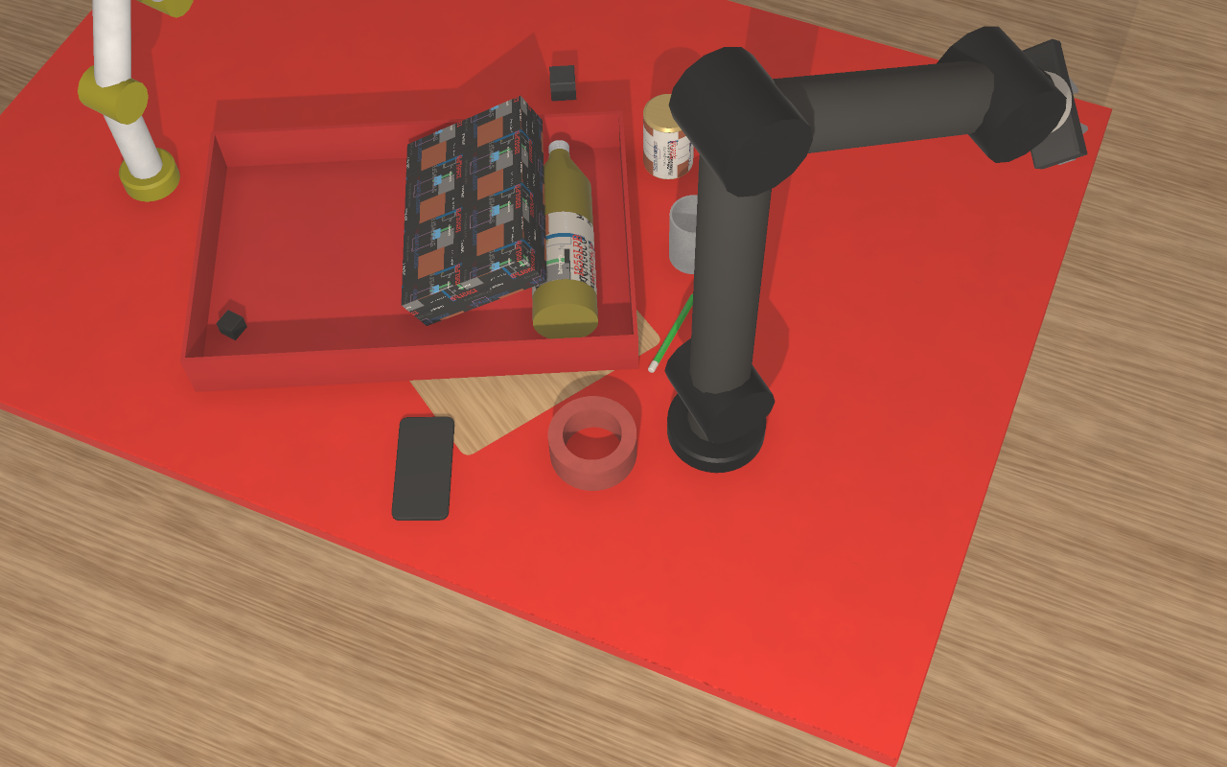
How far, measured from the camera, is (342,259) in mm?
2030

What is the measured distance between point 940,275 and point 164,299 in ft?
3.589

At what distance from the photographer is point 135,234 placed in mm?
2065

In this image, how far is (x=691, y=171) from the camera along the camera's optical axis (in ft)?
6.911

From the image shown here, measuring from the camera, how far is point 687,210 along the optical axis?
198.8 cm

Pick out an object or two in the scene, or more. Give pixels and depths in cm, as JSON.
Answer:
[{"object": "can", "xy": [664, 141], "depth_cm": 202.4}, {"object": "block", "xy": [563, 82], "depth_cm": 215.4}]

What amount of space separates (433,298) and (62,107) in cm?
74.6

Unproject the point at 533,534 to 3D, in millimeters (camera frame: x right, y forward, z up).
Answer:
(-101, 1796, -191)

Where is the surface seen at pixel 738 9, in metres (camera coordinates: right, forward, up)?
(0.201, 2.284, 0.602)

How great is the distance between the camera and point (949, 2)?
314.8 centimetres

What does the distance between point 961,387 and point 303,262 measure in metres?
0.935

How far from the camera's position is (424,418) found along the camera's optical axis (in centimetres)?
187.9

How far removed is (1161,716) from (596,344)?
3.784ft

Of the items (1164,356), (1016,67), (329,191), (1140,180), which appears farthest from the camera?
(1140,180)

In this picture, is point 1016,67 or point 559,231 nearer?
point 1016,67

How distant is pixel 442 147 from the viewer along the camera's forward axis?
79.92 inches

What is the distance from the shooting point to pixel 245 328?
1.967m

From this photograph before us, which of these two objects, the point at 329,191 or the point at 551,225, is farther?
the point at 329,191
